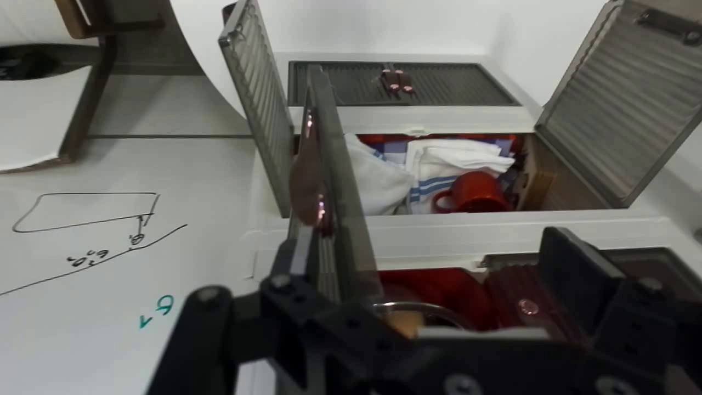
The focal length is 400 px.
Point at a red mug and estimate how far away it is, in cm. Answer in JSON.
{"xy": [476, 195], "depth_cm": 59.8}
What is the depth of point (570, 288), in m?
0.140
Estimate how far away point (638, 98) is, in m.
0.456
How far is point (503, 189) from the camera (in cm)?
64.1
